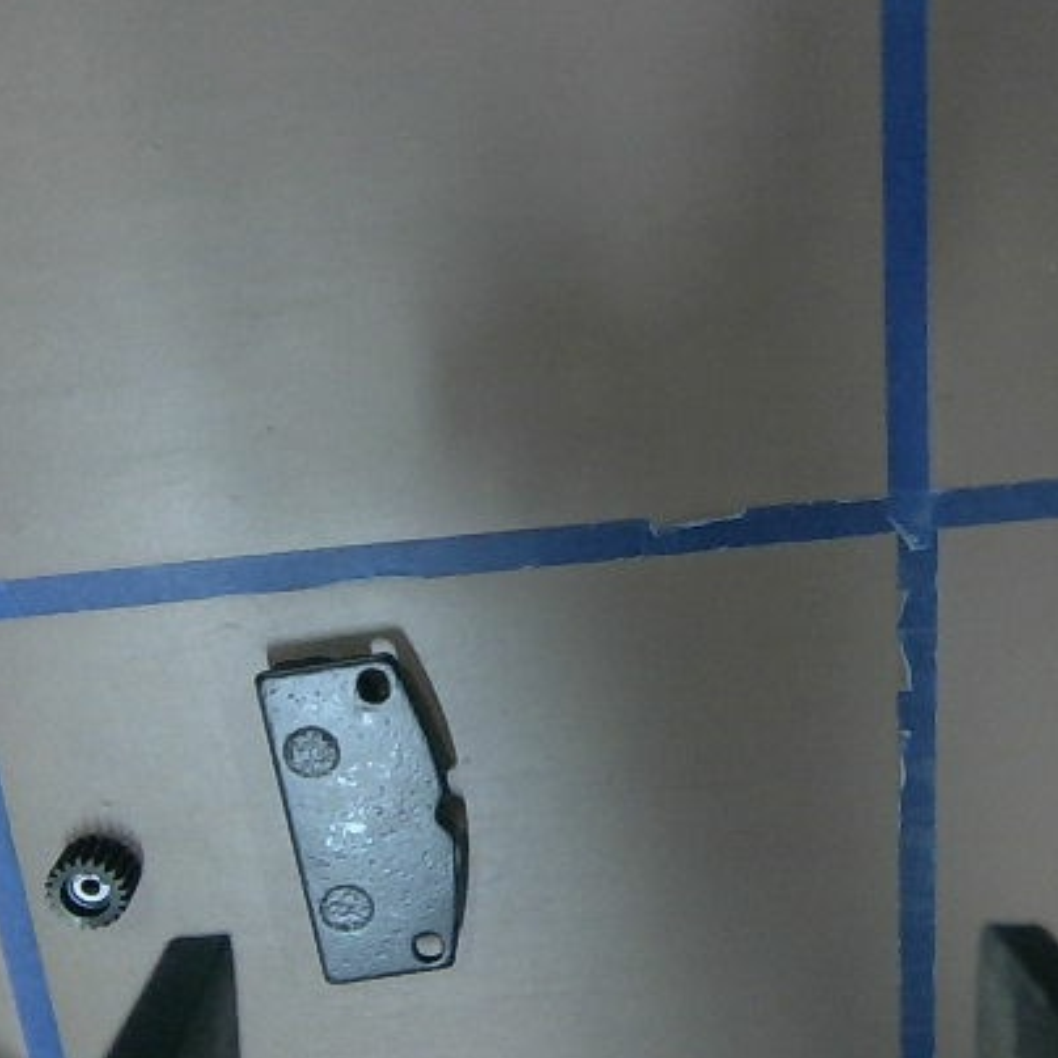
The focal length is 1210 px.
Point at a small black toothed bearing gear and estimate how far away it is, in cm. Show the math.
Location: (98, 868)
Edges: (73, 919), (113, 840)
Size in pixels = sqrt((113 - 73)^2 + (919 - 840)^2) = 89 px
Physical size: about 2.3 cm
Depth = focal length * physical size / size in pixels = 1210 * 2.3 / 89 = 31.3 cm
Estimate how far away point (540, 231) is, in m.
0.28
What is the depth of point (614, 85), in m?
0.27
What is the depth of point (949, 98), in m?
0.27
